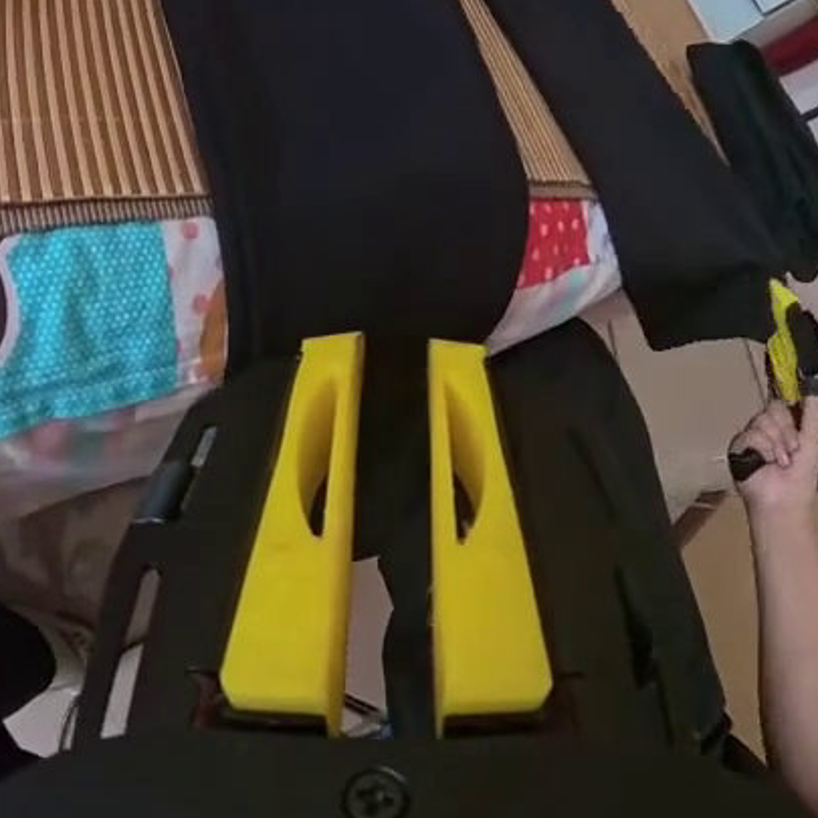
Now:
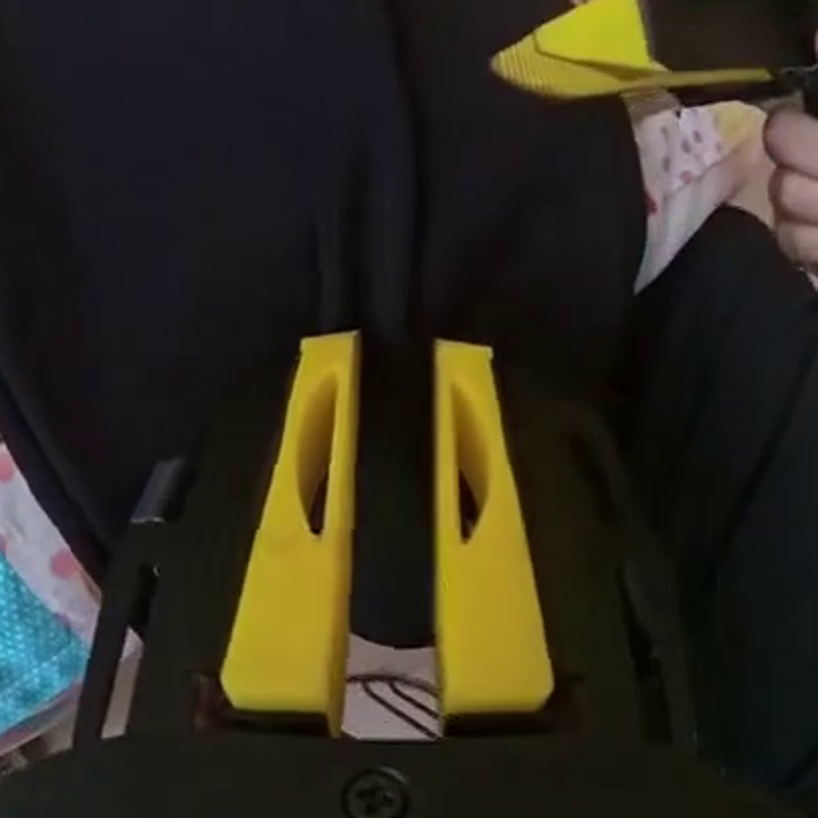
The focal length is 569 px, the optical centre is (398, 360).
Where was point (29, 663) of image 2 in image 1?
[139, 366]
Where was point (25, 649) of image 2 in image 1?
[144, 353]
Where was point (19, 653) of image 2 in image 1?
[138, 354]
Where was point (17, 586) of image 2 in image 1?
[167, 304]
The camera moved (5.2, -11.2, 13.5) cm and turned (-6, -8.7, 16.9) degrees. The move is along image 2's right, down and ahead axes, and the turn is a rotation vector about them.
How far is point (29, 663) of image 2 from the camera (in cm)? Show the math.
Same point in image 1: (139, 366)
Lens distortion: too large to triangulate
Depth by eye ≈ 17.7 cm
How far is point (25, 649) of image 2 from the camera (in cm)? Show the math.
Same point in image 1: (144, 353)
Lens distortion: too large to triangulate
Depth by eye ≈ 17.5 cm
